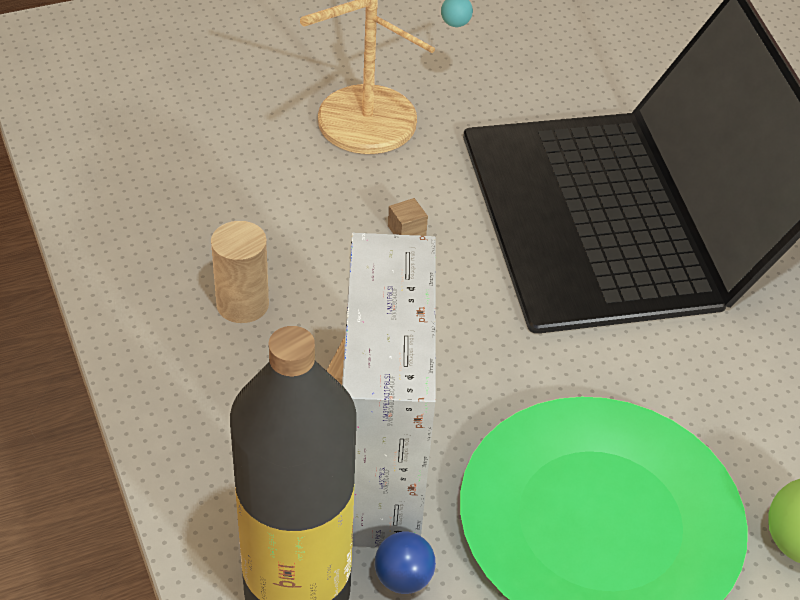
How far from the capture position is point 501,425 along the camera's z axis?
46.52 inches

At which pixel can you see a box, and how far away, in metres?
[390,380], 0.972 metres

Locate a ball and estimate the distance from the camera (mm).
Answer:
(405,562), 1048 mm

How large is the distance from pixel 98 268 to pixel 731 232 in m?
0.638

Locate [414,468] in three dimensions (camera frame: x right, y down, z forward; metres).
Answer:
(0.011, 0.132, 1.023)

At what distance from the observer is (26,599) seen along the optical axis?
1735mm

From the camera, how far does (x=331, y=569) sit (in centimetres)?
99.6

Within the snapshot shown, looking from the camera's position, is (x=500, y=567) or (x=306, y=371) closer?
(x=306, y=371)

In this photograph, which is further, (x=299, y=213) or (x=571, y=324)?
(x=299, y=213)

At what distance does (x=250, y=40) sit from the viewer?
157.8cm

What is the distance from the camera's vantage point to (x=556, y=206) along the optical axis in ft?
4.553

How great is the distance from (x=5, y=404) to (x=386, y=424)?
112.9cm

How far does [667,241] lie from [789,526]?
37.5 centimetres

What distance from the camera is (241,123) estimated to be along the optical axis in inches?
58.02

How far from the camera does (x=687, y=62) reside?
143.5 cm

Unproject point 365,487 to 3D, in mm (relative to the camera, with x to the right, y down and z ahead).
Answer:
(-28, 150, 1044)

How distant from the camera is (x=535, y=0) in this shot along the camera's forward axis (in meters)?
1.662

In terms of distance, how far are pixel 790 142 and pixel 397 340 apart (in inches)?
19.91

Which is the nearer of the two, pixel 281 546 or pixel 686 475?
pixel 281 546
